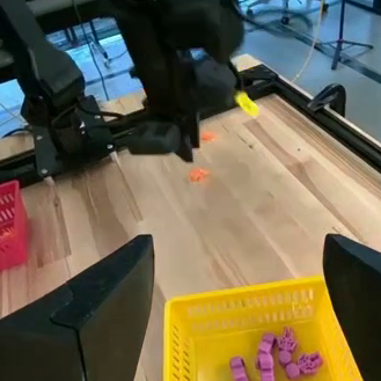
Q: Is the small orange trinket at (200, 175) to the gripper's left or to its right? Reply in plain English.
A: To center on the small orange trinket at (200, 175), the arm must translate left.
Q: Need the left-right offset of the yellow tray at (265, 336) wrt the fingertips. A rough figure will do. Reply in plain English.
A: Measured left/right from the fingertips, the yellow tray at (265, 336) sits 4 cm to the right.
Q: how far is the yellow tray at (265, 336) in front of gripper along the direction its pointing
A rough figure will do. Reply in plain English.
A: The axial distance from the jaws to the yellow tray at (265, 336) is 18 cm.
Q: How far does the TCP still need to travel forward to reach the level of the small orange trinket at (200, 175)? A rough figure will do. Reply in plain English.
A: The gripper's remaining advance to be level with the small orange trinket at (200, 175) is 43 cm.
